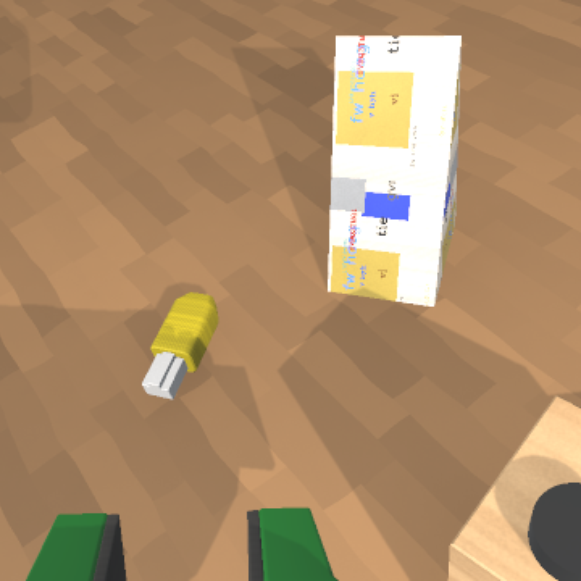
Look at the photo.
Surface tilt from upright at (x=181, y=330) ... 90°
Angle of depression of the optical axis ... 49°
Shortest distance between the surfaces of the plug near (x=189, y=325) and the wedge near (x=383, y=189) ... 5 cm
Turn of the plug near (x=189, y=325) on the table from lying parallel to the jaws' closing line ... 67°
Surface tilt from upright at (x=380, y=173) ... 28°
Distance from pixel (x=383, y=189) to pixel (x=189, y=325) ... 9 cm
